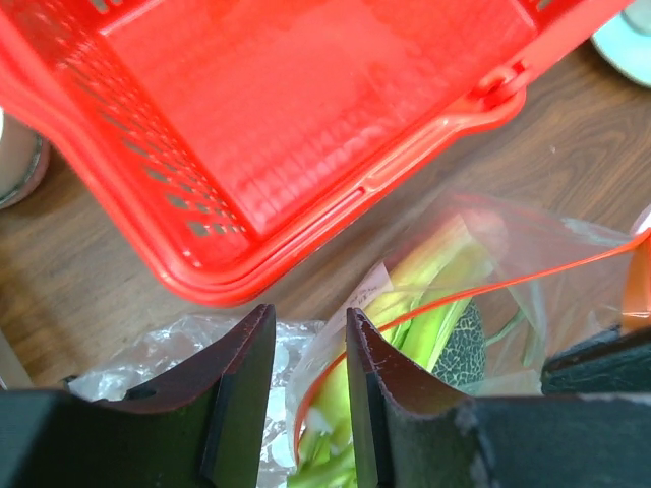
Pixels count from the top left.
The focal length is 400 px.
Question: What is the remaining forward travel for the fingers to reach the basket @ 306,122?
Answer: 26.7 cm

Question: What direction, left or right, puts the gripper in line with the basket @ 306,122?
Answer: left

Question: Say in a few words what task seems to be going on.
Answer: Handling bagged vegetables

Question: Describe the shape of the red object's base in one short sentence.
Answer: It is roughly rectangular with rounded corners.

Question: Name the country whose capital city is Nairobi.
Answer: Kenya

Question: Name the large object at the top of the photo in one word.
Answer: Basket

